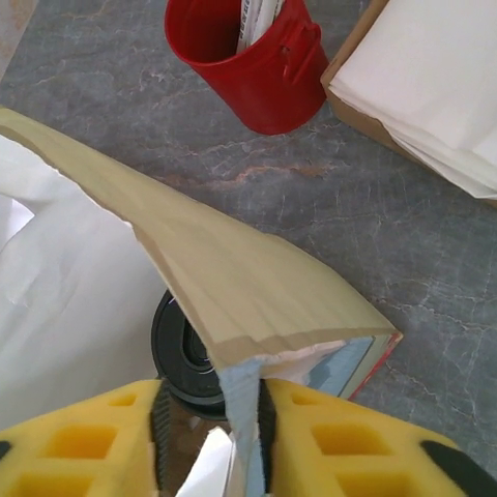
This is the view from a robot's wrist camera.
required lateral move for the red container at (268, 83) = right
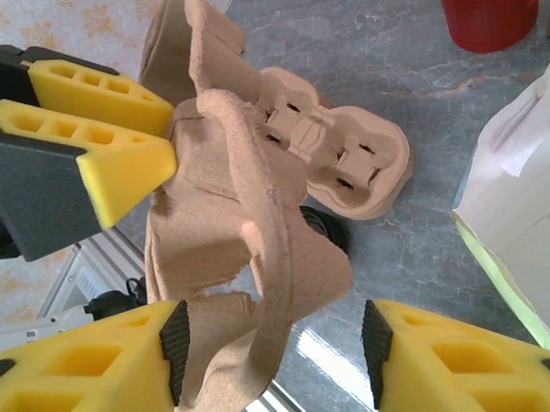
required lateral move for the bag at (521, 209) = right
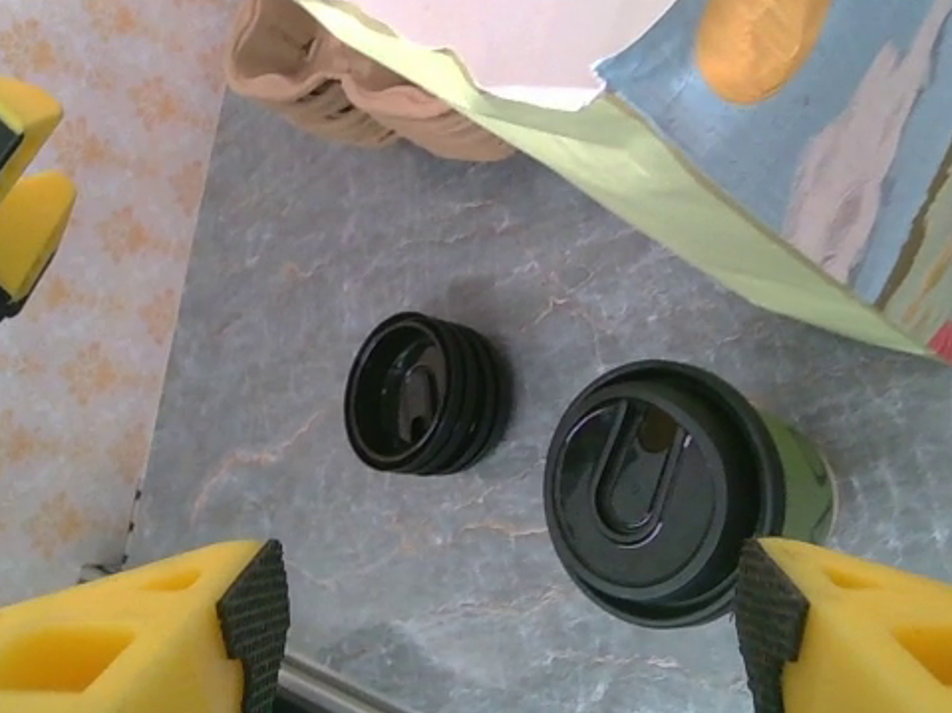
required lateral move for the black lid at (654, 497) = right
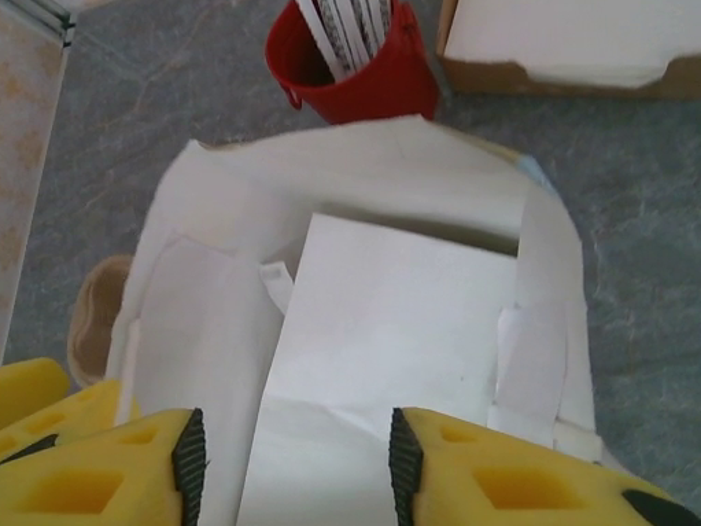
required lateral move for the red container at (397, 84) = right
